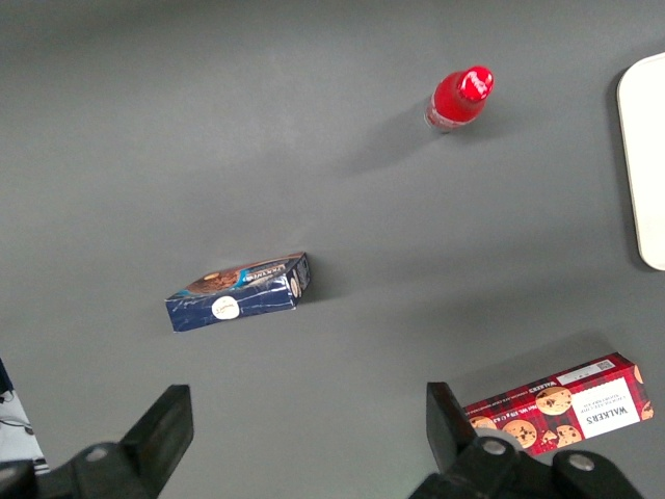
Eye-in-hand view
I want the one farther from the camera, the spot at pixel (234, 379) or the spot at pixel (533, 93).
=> That would be the spot at pixel (234, 379).
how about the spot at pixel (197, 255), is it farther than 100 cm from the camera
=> No.
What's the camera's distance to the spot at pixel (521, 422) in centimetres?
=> Approximately 52.6 cm.
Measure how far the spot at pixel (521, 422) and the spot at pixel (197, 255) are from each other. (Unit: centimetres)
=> Straight line: 48.9 cm.
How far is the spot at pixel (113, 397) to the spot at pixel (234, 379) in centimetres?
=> It comes to 19.3 cm.
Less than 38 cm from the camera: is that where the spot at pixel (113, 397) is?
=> No.
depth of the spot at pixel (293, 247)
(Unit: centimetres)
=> The camera is 55.1 cm from the spot at pixel (293, 247).
